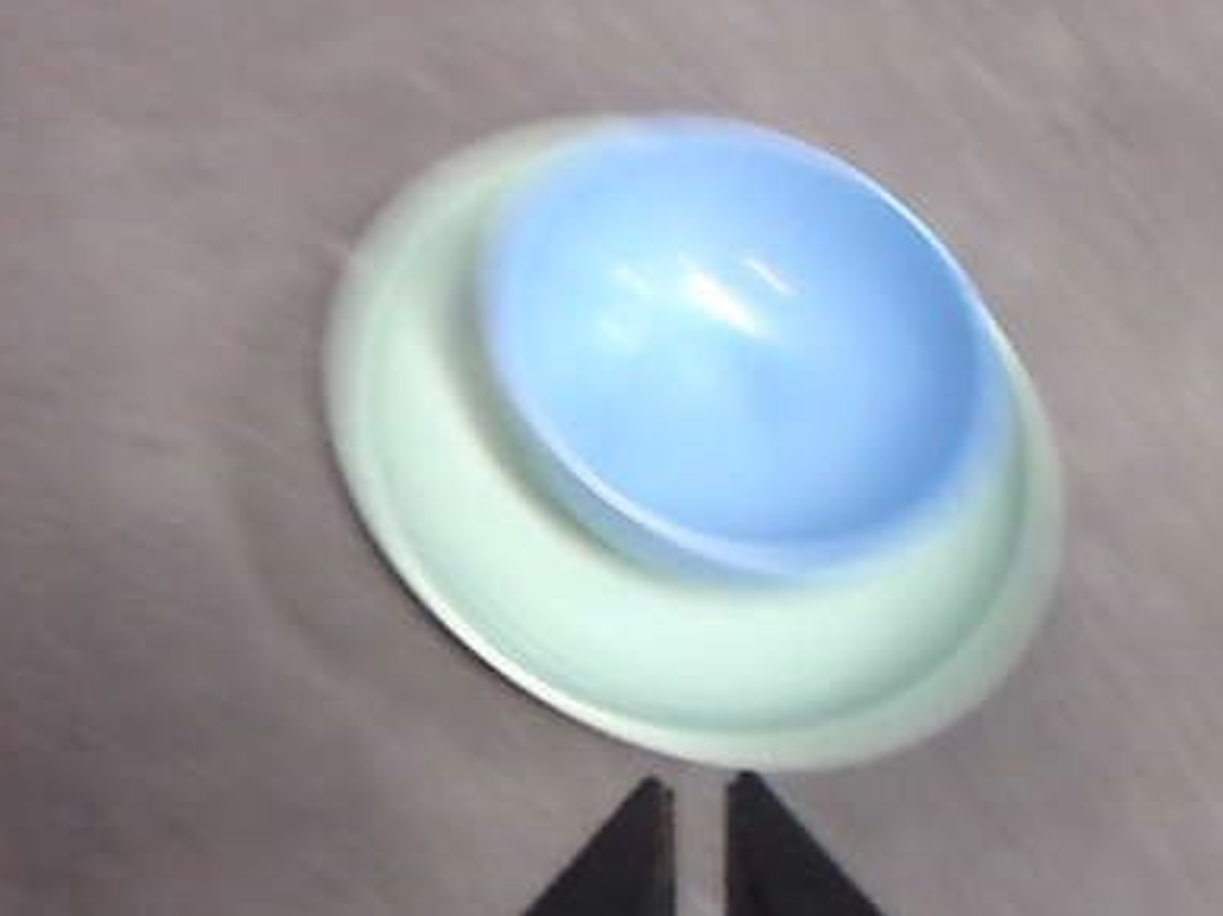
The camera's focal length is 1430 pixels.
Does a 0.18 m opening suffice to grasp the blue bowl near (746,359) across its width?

Yes

